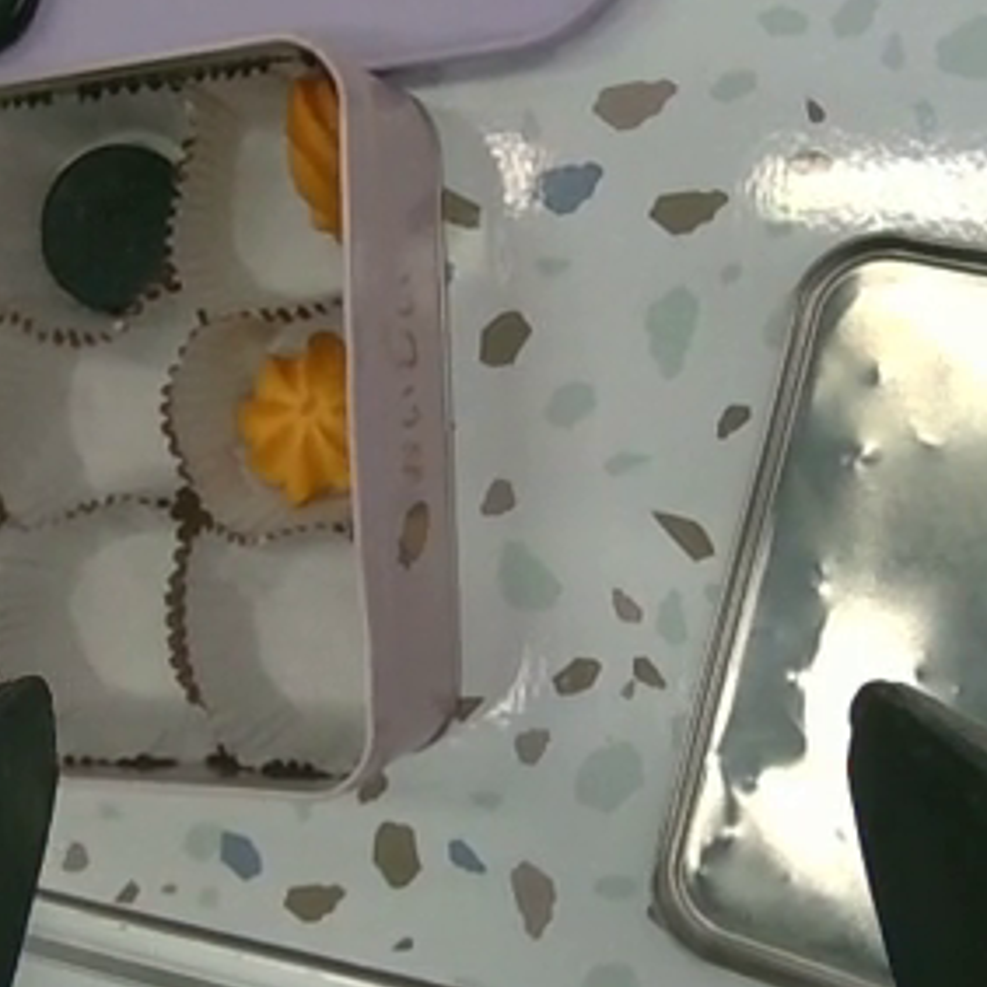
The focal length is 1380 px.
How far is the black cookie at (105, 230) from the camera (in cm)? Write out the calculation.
Actual size ≈ 4.6 cm
Edge pixels: (98, 311), (114, 144)
Size in pixels = √((114 − 98)² + (311 − 144)²) = 168 px
Distance from the camera = focal length × actual size ÷ size in pixels = 1380 × 4.6 ÷ 168 = 37.8 cm
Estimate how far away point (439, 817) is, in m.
0.381
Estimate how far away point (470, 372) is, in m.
0.367
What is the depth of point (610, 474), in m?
0.356
